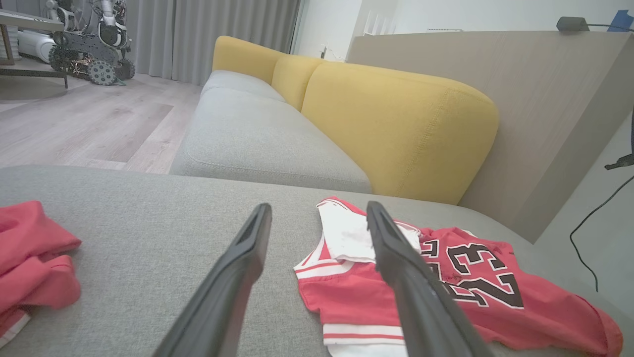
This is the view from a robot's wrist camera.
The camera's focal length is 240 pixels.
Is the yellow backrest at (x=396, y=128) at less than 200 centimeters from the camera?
Yes
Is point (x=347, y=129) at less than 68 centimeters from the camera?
No
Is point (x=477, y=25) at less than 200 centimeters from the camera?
Yes
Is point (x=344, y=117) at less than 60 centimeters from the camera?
No
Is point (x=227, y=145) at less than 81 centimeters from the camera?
Yes
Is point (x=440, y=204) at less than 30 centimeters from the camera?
No
